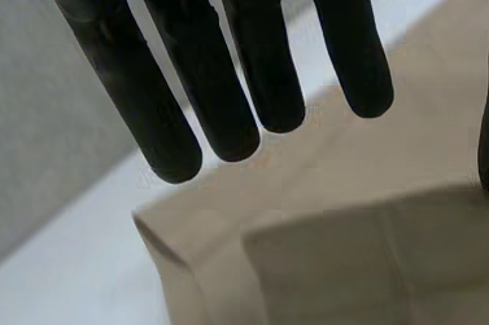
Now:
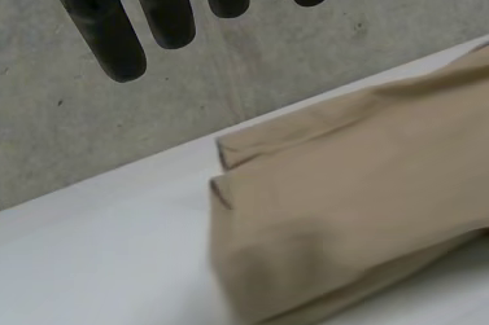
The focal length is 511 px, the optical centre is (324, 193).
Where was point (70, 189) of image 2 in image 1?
out of view
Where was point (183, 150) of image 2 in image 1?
[99, 192]
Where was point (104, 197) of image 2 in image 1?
[20, 292]
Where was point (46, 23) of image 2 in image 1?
out of view
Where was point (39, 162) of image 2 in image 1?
out of view
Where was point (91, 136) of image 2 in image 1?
out of view
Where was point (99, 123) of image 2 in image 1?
out of view
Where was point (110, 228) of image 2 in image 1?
out of view
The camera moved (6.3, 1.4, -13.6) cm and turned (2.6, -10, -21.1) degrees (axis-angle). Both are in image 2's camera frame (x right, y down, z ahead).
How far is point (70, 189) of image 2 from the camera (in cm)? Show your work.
In image 1: out of view, so can't triangulate
Depth by eye ≈ 63.2 cm
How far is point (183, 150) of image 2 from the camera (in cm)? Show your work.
In image 1: (99, 192)
Lens distortion: small
Corrected for the turn = (99, 192) rotated by (-2.6, 10, 21.1) degrees = (208, 154)
Disparity in x = 208 - 183 = 25 px
Pixels from centre = 208 - 324 = -116 px
Depth = (focal length × move right - pixels from centre × move ahead) / disparity = (511 × 6.3 - (-116) × (-13.6)) / 25 = (3219.3 - 1577.6) / 25 = 1641.7 / 25 = 65.7 cm
